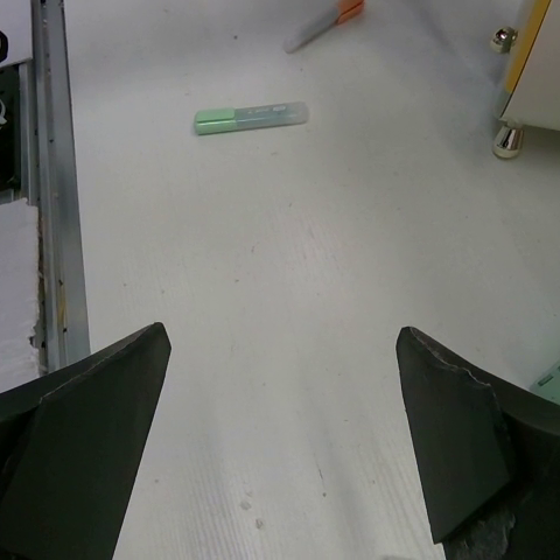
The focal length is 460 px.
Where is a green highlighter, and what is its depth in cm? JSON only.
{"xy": [211, 121], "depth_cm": 47.2}
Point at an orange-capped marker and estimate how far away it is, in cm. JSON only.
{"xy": [322, 22], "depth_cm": 54.1}
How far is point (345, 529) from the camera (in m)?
0.302
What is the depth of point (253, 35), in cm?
54.9
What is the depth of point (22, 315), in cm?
40.1
